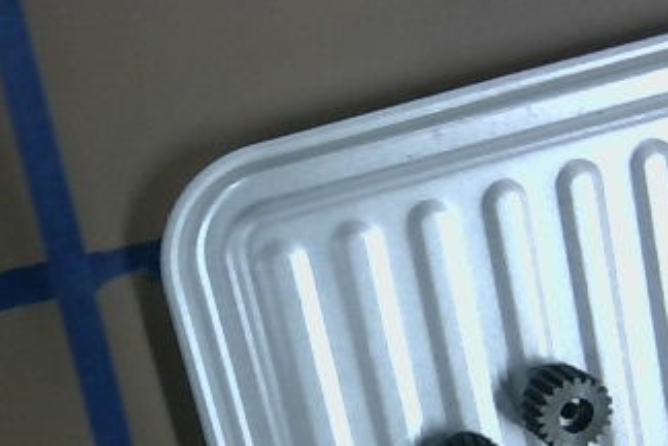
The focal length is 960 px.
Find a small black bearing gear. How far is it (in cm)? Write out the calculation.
Location: (565, 401)
Edge pixels: (527, 388), (604, 427)
Span in the image = sqrt((604 - 527)^2 + (427 - 388)^2) = 86 px
True span: about 2.2 cm
Distance = focal length * true span / span in the image = 960 * 2.2 / 86 = 24.6 cm
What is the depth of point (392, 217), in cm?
24.9
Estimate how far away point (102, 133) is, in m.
0.240
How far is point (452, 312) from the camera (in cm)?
25.6
